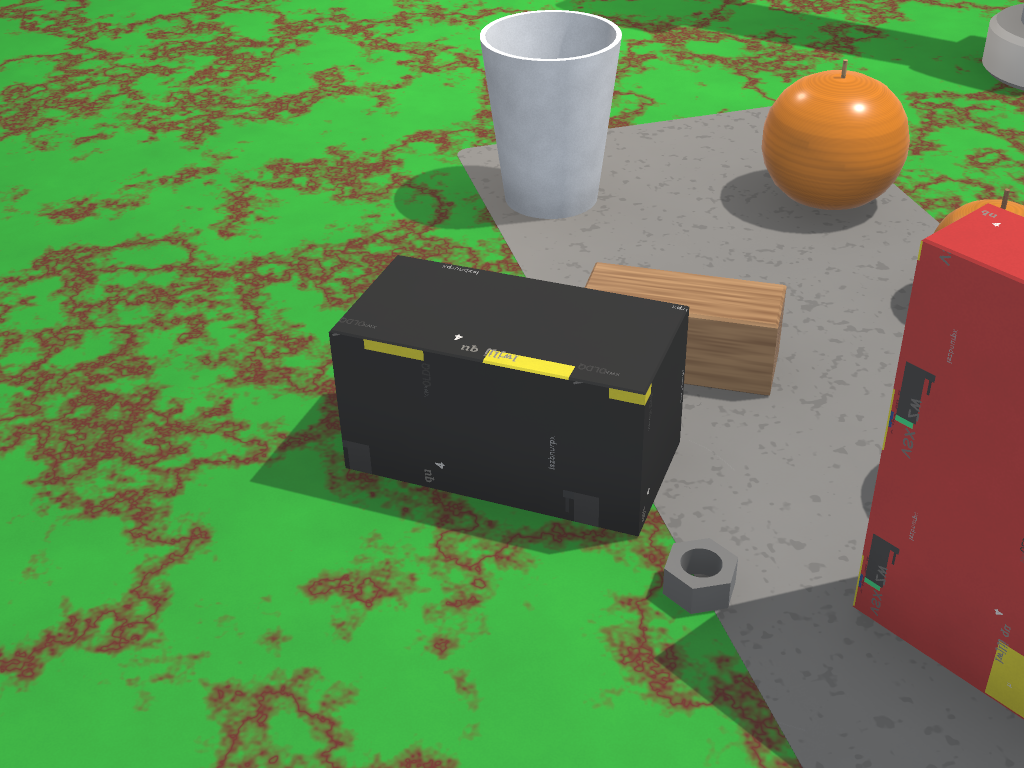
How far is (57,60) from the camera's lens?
974 millimetres

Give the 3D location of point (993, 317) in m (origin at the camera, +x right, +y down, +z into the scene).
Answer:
(0.146, -0.020, 0.389)

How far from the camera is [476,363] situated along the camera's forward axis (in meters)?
0.505

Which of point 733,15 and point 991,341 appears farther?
point 733,15

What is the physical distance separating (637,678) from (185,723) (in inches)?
6.37

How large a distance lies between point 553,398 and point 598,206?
28.6 cm

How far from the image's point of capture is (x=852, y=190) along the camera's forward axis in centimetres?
71.6

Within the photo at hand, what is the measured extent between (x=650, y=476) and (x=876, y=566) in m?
0.098

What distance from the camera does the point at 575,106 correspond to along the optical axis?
2.308 ft

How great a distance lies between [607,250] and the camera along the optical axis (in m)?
0.719

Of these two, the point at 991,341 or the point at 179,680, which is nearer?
the point at 991,341

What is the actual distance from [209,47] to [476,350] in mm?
582

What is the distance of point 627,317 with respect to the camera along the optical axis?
0.527 meters

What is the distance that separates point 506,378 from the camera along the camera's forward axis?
504 mm

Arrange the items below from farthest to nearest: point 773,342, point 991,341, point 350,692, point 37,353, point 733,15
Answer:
point 733,15 > point 37,353 > point 773,342 > point 350,692 > point 991,341

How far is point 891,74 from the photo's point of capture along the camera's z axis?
0.917 meters

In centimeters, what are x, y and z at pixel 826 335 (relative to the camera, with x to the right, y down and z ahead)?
(15.8, -2.4, 64.4)
